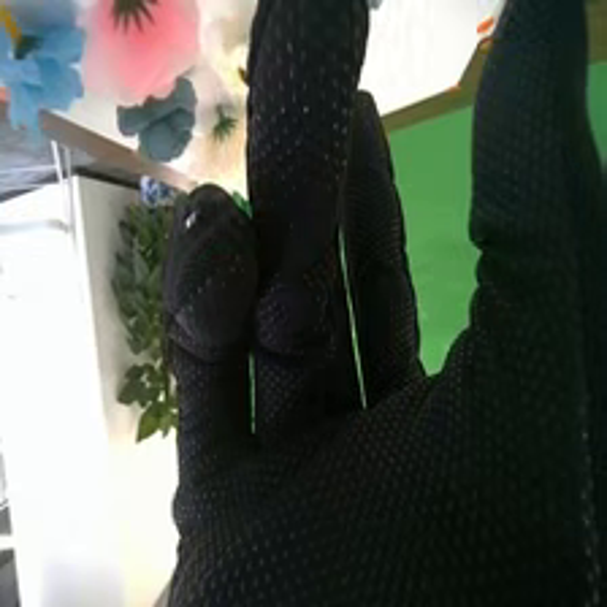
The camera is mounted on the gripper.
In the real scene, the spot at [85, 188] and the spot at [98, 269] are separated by 0.4 meters, point to point.
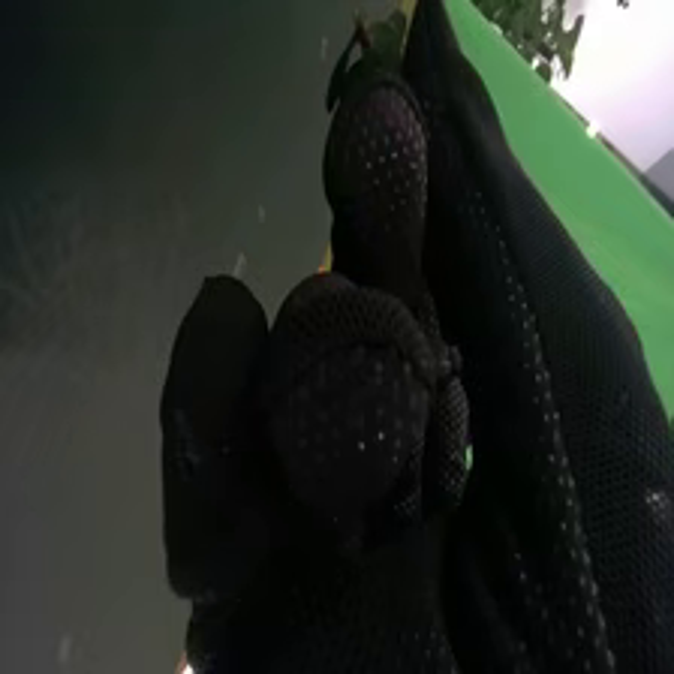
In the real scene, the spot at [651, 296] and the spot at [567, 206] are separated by 0.3 meters, point to point.
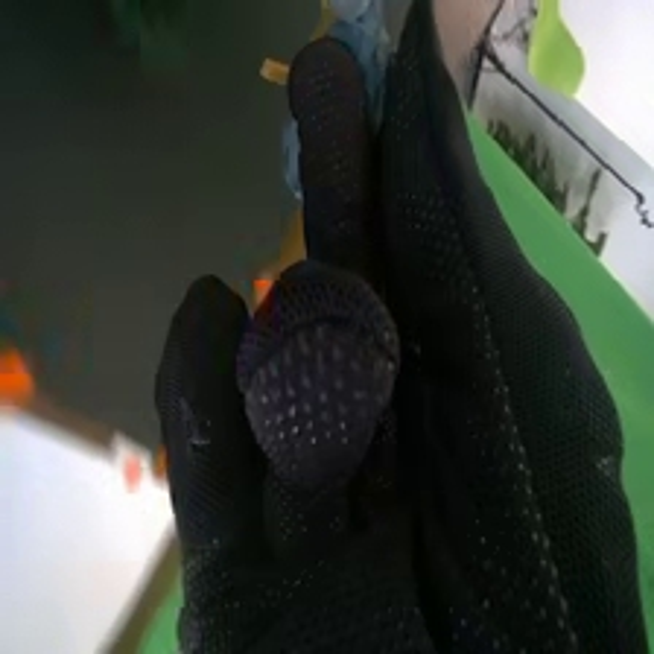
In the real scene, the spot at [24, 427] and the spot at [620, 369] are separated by 1.3 meters, point to point.
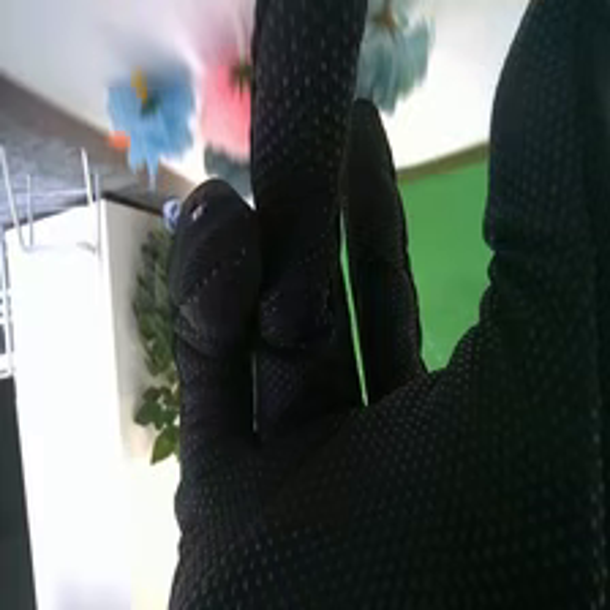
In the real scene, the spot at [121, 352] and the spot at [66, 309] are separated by 0.5 meters, point to point.
